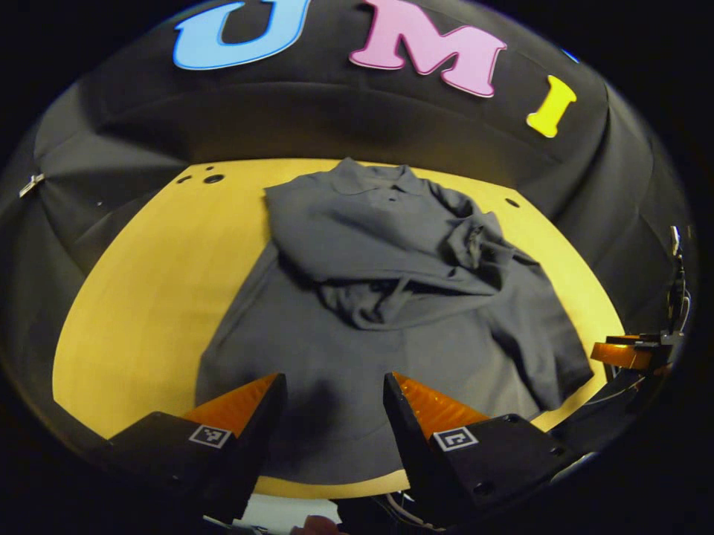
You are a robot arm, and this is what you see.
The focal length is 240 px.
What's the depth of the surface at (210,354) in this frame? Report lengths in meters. It's 0.186 meters away.
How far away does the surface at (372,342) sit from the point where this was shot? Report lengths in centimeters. The camera is 22.9 centimeters from the surface at (372,342).
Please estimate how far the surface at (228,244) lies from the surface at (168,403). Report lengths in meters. Approximately 0.257 meters.
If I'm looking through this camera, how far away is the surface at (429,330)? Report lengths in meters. About 0.247 meters.
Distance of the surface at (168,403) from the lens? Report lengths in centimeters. 13.5 centimeters, roughly.
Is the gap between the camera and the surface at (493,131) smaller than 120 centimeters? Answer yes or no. Yes.
